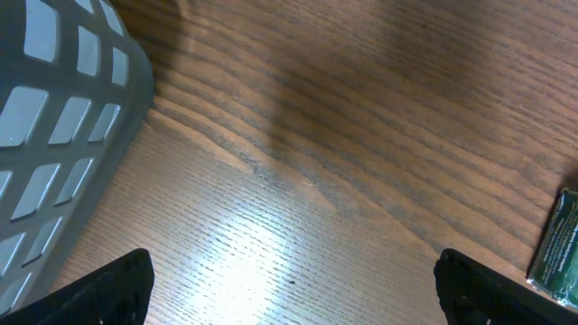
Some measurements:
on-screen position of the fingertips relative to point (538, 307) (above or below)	Above
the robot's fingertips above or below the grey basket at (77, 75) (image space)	Below
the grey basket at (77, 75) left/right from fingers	Left by 9 cm
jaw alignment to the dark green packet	Right by 16 cm; down by 6 cm
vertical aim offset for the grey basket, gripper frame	Up by 5 cm
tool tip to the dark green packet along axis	5 cm
